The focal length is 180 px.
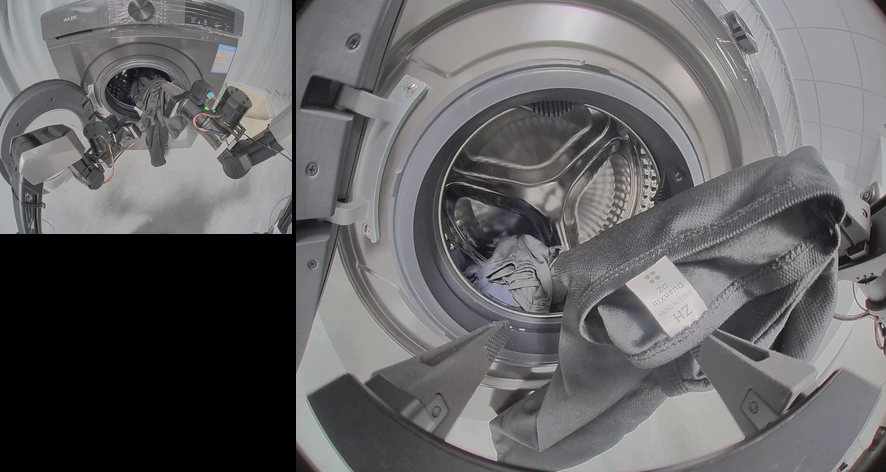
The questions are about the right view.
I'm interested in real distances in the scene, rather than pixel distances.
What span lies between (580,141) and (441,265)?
14.14 inches

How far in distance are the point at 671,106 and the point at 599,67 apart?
2.75 inches

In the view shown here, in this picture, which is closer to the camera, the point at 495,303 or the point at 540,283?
the point at 495,303

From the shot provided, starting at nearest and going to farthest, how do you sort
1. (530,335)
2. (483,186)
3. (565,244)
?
1. (530,335)
2. (483,186)
3. (565,244)

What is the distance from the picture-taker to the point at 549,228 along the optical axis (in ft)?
1.42

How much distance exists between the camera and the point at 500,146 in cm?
33.4

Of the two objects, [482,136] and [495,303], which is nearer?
[495,303]

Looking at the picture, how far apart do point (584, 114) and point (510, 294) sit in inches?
16.16

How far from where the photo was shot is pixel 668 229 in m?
0.08

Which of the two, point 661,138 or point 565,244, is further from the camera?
point 565,244

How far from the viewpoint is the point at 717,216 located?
7.3cm

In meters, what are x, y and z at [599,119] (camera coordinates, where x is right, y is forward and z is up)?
(0.021, 0.378, 0.277)

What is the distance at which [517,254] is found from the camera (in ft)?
0.96

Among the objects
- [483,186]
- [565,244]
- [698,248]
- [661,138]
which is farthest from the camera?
[565,244]

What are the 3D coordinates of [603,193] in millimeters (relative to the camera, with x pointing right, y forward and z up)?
(32, 455, 109)

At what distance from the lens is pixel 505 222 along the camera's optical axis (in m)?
0.41

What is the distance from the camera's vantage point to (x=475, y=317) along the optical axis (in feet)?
0.61

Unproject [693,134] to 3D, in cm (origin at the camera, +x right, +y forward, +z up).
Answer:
(9.7, 14.2, 9.7)

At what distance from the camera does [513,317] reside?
0.765ft

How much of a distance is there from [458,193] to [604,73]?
39.6 centimetres

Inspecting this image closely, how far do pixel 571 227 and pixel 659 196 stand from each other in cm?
27.0

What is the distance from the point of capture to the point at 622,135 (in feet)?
1.33

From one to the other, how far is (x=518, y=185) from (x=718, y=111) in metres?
0.38
